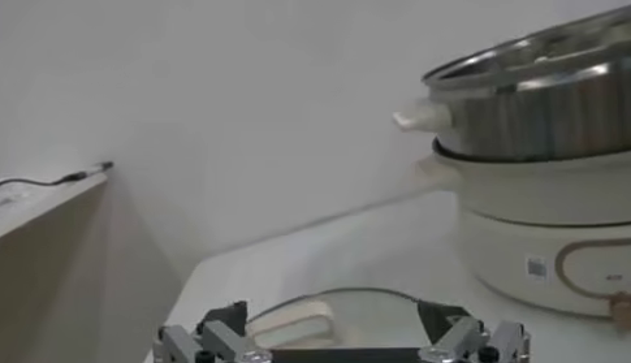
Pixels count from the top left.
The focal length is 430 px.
1. how far away is pixel 586,174 from the camera in this shot
A: 0.158 meters
B: 0.082 meters
C: 0.043 meters
D: 0.305 meters
D
2. how far away is pixel 439,217 from the camera in this shot
A: 1.257 meters
B: 0.640 meters
B
3. how far away is pixel 493,236 from the camera in this shot
A: 0.158 meters
B: 0.598 meters
C: 0.246 meters
D: 0.383 meters
D
